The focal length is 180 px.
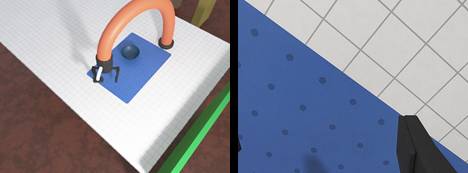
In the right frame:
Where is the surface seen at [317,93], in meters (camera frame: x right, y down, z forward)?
(-0.025, 0.005, 0.131)

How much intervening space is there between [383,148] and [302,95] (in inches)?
2.86

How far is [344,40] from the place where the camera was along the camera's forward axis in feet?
0.387

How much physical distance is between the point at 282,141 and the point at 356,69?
81mm

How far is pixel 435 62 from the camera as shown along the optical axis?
11.7 cm

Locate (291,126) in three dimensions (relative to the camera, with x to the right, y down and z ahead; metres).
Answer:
(-0.046, 0.030, 0.141)

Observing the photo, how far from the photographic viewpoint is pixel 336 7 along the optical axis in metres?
0.112

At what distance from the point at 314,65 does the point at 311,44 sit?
0.55 inches

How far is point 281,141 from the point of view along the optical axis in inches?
5.76

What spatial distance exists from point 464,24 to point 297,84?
0.115 m

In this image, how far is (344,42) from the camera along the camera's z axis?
0.389 feet

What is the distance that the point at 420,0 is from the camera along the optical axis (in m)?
0.107

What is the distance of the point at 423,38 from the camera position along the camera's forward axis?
4.47 inches

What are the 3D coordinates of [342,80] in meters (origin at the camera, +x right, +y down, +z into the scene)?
(-0.007, -0.004, 0.126)

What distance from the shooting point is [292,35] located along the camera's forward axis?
12.0 centimetres

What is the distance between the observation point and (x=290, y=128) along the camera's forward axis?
5.59 inches
